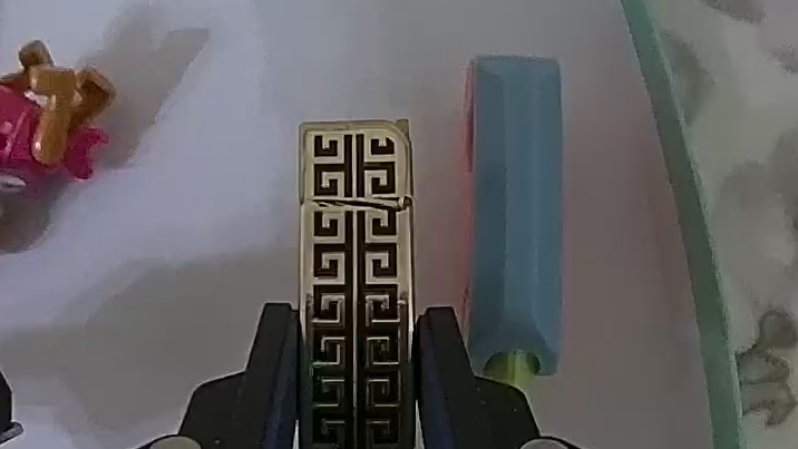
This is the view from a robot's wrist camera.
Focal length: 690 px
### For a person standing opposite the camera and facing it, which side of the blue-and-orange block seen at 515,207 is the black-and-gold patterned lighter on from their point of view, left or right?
right

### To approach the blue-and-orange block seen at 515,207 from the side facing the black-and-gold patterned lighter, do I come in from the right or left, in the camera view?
left

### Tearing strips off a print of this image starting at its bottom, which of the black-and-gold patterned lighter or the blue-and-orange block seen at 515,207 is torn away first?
the black-and-gold patterned lighter

